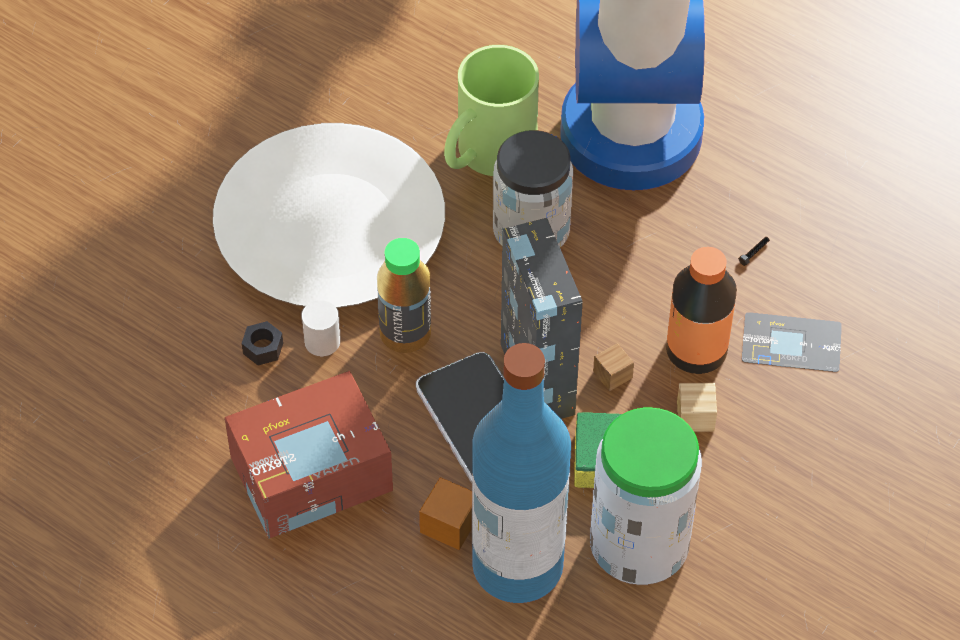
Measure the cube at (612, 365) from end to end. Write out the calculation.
True size ≈ 3.3 cm
Endpoints: (604, 350), (622, 383)
Size in pixels = √((622 − 604)² + (383 − 350)²) = 38 px
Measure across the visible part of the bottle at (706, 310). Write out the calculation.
True size ≈ 5.4 cm
Endpoints: (671, 306), (733, 314)
Size in pixels = √((733 − 671)² + (314 − 306)²) = 63 px
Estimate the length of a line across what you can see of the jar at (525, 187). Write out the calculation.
True size ≈ 6.8 cm
Endpoints: (494, 186), (571, 189)
Size in pixels = √((571 − 494)² + (189 − 186)²) = 77 px
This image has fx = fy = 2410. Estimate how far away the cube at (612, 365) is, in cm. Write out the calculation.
Distance = focal length × true size ÷ size in pixels = 2410 × 3.3 ÷ 38 = 209.3 cm
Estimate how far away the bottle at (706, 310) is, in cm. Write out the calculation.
Distance = focal length × true size ÷ size in pixels = 2410 × 5.4 ÷ 63 = 206.6 cm
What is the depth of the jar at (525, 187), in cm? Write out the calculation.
Distance = focal length × true size ÷ size in pixels = 2410 × 6.8 ÷ 77 = 212.8 cm
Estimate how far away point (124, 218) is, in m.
2.21
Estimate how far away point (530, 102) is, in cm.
217.7
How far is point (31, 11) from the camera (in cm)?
235.9
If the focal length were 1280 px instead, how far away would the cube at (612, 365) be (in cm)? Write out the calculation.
Distance = focal length × true size ÷ size in pixels = 1280 × 3.3 ÷ 38 = 111.2 cm
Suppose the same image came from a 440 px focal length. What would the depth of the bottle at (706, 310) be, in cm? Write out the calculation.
Distance = focal length × true size ÷ size in pixels = 440 × 5.4 ÷ 63 = 37.7 cm
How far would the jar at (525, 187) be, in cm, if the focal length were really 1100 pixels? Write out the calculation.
Distance = focal length × true size ÷ size in pixels = 1100 × 6.8 ÷ 77 = 97.1 cm
